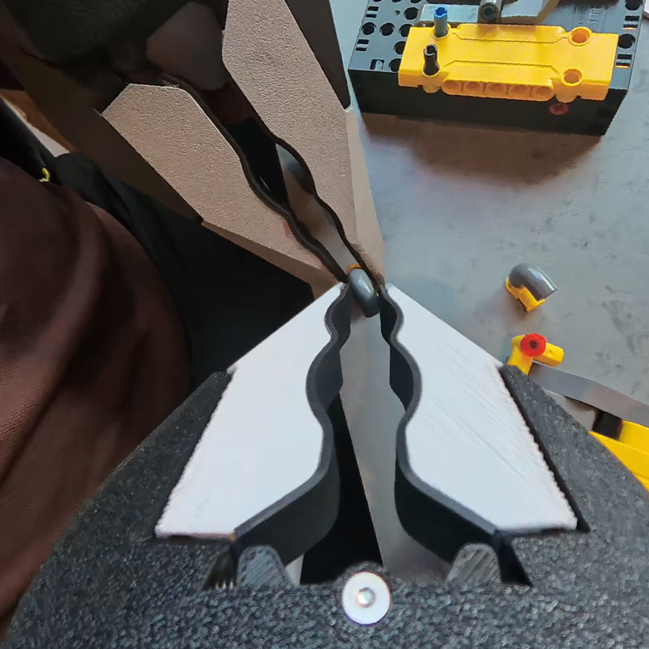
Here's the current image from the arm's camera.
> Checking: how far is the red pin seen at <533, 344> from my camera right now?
0.131 m from the camera.
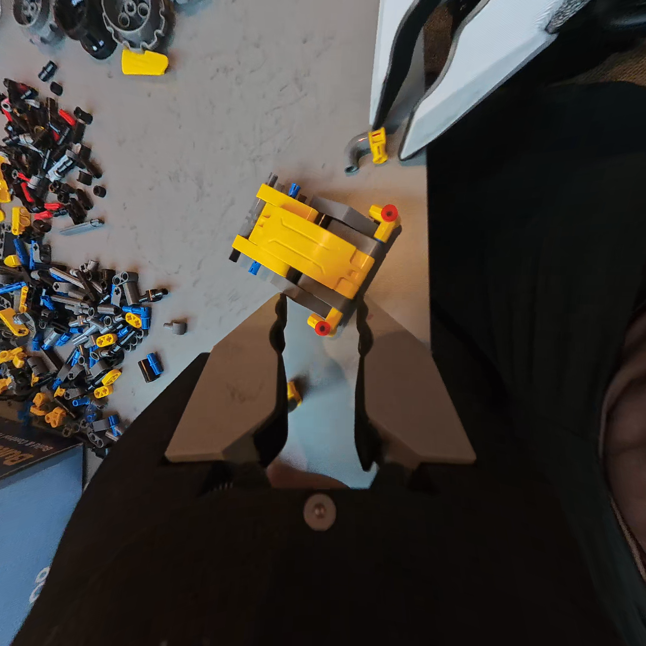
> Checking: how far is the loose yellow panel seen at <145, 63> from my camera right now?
0.176 m from the camera.
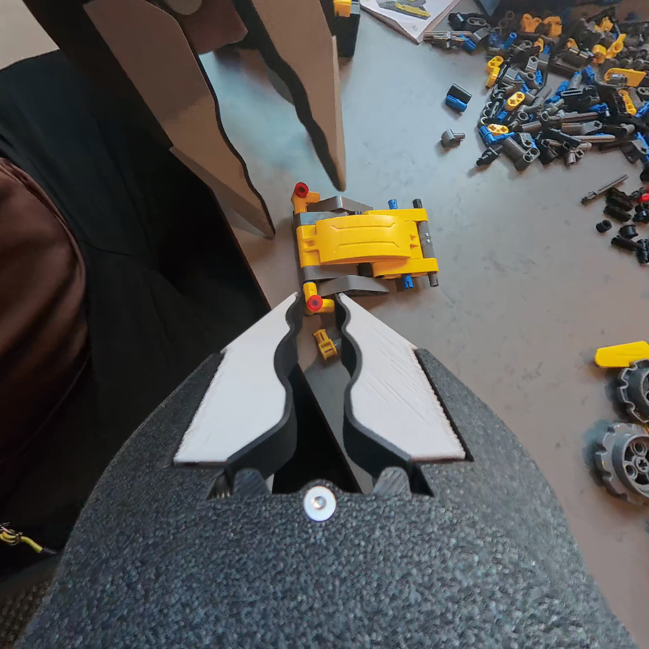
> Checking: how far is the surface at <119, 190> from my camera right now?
0.289 m from the camera.
